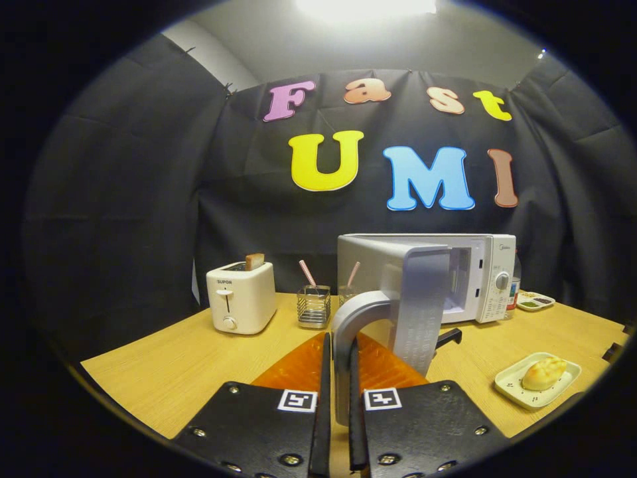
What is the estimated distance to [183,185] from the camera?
31.30 inches

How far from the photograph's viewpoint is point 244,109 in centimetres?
94.0

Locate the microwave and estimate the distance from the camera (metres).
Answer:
[493,279], 0.346 metres

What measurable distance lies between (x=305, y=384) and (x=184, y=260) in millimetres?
940

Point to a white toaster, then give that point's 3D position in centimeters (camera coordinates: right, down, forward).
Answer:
[241,297], at (-17.0, 14.1, 43.5)

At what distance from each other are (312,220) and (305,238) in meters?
0.086

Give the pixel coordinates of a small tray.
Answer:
(509,382)

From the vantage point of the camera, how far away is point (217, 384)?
0.769ft

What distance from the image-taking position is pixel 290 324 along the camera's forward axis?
506 millimetres

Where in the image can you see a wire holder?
[313, 307]

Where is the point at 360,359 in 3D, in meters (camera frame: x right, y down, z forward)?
(0.021, 0.074, 0.098)

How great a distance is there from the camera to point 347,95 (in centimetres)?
83.5

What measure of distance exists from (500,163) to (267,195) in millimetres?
1010

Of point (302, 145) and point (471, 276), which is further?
point (302, 145)

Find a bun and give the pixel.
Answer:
[544,372]

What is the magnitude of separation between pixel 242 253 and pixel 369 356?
2.790ft

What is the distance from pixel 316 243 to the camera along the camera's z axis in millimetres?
821

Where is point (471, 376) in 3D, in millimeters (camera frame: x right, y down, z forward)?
(228, 242, 203)

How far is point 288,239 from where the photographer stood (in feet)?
2.775

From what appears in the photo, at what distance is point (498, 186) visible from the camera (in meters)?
0.629

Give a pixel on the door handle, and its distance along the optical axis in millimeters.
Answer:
(347, 345), 115 millimeters

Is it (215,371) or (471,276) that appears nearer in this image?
(215,371)

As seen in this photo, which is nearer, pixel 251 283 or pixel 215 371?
pixel 215 371
